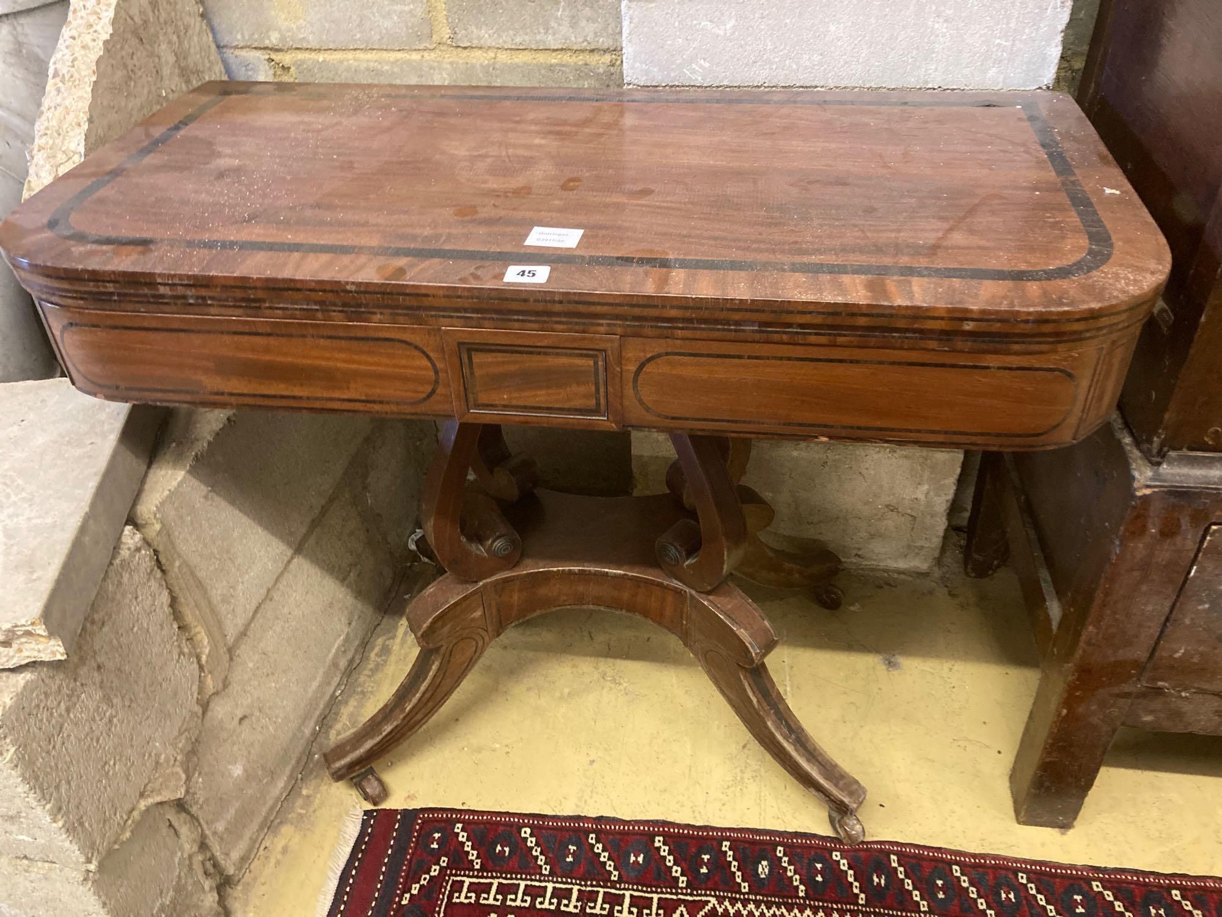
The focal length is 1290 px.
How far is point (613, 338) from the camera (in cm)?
100.8
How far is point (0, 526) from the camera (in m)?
1.146
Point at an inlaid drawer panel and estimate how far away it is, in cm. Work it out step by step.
Position in the image: (860, 392)
Opposite edges: (625, 385), (1113, 396)
Size in pixels = √((1113 − 625)² + (396 − 385)²) = 488 px
True size ≈ 38.0 cm
Depth = focal length × true size / size in pixels = 1290 × 38.0 / 488 = 100.5 cm
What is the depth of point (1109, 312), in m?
0.955
